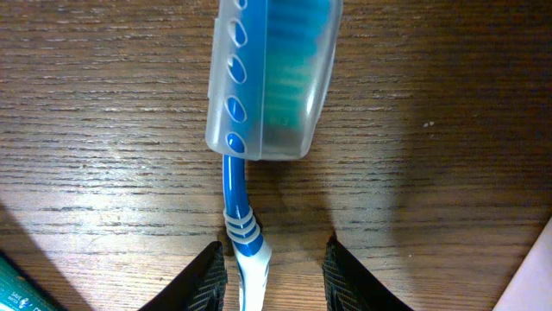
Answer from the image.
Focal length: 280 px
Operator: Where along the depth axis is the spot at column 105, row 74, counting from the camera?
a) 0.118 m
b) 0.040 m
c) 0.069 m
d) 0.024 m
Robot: c)
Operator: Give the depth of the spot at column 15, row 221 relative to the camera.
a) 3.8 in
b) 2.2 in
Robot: a)
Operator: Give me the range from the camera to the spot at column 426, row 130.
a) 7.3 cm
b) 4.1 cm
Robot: a)
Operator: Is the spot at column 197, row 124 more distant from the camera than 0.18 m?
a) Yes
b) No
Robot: b)
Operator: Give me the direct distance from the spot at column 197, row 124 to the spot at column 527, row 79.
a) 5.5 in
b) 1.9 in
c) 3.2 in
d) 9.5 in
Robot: c)
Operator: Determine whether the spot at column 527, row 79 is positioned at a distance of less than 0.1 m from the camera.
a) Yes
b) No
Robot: a)
